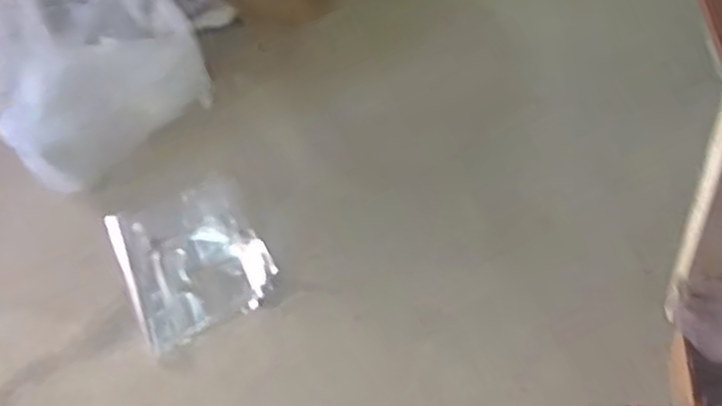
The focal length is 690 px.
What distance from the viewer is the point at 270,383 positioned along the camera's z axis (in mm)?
1327

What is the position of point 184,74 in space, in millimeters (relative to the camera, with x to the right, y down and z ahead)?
(-361, -284, 1606)

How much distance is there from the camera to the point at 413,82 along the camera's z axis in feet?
5.818

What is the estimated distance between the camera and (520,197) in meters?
1.410

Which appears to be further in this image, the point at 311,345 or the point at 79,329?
the point at 79,329

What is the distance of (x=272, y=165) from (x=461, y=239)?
0.528m

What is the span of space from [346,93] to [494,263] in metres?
0.692

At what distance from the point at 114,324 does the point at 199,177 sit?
1.151 ft

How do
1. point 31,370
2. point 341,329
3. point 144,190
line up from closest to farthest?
point 341,329 → point 31,370 → point 144,190

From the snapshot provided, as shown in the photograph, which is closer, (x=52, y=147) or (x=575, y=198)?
(x=575, y=198)

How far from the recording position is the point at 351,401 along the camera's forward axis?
1.266 m

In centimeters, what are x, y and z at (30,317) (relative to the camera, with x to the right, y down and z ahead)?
(-61.9, 21.8, 156.5)

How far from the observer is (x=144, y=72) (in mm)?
1579

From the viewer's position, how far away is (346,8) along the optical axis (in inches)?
80.76

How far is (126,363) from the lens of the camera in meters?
1.438

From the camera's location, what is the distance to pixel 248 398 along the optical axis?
132.7cm

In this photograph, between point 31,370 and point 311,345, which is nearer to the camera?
point 311,345

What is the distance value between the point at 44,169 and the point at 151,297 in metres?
0.391

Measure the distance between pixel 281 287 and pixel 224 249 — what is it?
0.160 m

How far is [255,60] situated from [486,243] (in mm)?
975

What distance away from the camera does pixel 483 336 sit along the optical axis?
4.122 feet

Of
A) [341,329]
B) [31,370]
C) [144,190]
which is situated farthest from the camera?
[144,190]

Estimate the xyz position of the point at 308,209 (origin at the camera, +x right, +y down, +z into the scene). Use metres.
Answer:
(-0.096, 0.011, 1.519)
